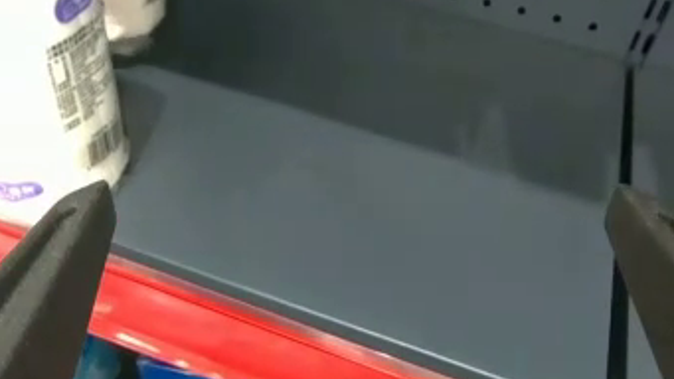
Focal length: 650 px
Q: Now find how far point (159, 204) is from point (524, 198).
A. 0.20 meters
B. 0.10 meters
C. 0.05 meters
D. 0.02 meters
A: A
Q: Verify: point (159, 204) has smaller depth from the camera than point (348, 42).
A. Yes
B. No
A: A
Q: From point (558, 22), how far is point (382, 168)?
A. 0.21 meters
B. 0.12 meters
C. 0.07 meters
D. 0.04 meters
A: A
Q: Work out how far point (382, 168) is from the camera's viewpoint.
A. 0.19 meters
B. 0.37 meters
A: B
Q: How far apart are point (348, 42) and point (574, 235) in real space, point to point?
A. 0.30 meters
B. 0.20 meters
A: B
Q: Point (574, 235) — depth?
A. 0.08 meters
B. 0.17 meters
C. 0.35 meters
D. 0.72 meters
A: C
